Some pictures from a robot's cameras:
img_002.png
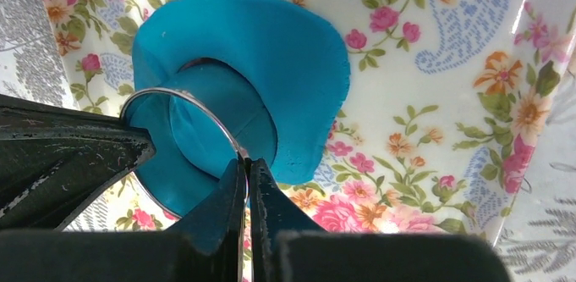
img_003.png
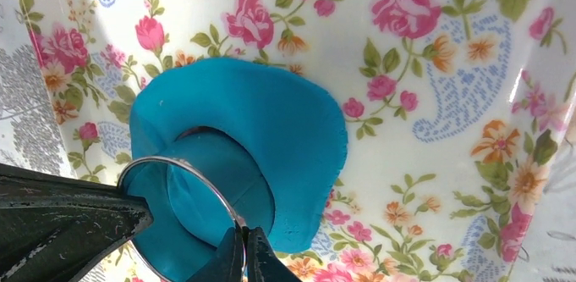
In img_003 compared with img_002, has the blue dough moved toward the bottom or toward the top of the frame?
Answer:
toward the bottom
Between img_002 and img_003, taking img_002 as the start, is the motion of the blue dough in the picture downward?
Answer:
yes
